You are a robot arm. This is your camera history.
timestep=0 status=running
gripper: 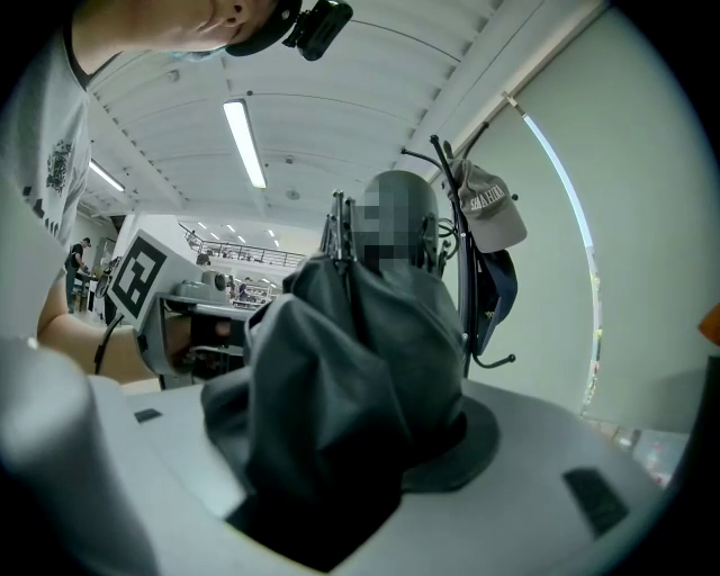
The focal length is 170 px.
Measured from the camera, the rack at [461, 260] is 0.38 meters away.
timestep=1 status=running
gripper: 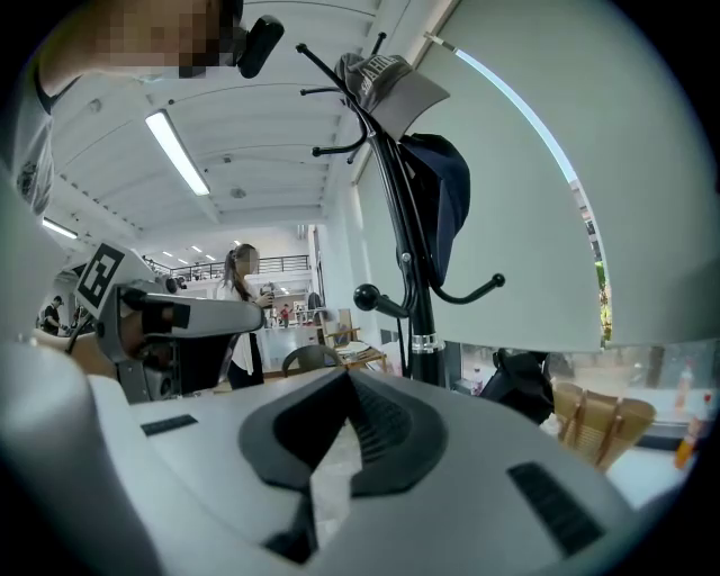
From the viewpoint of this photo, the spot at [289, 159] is 1.74 meters away.
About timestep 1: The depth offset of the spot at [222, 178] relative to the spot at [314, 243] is -1.67 meters.
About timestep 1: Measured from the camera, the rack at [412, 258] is 0.22 meters away.
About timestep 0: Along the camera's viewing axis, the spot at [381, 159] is 1.71 meters out.
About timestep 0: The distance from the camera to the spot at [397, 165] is 1.71 meters.
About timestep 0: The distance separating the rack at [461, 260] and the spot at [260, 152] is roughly 2.46 meters.
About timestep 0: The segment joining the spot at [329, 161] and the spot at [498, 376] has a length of 2.55 meters.
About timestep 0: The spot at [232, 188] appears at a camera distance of 2.16 meters.
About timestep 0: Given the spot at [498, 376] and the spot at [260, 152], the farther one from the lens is the spot at [260, 152].
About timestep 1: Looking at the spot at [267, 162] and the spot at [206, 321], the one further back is the spot at [267, 162].
